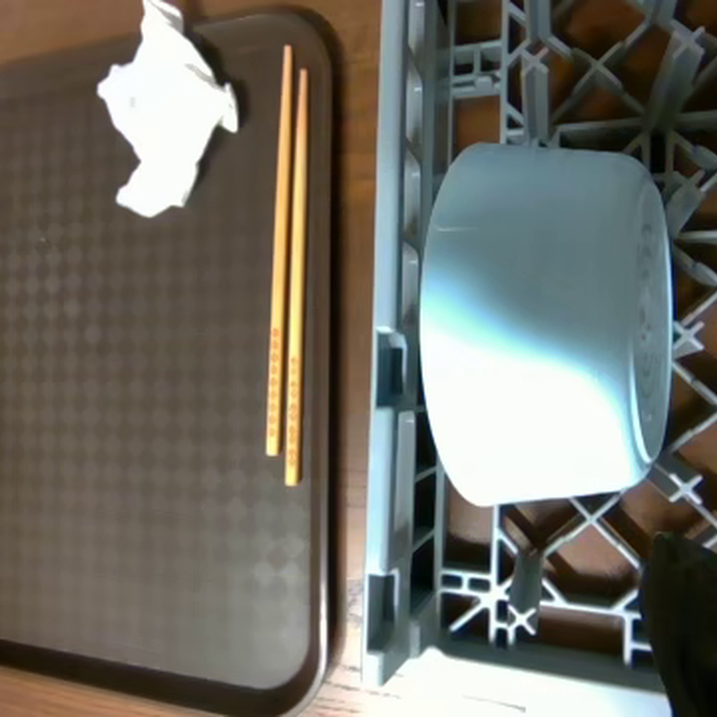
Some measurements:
[request] In a left-to-right mirrored copy of this picture, which half holds the white bowl @ 546,285: left or right?
(A) right
(B) left
[reply] B
[request] Which half of the picture (left or right) would you mask so that the tissue stays visible?
(A) right
(B) left
[reply] A
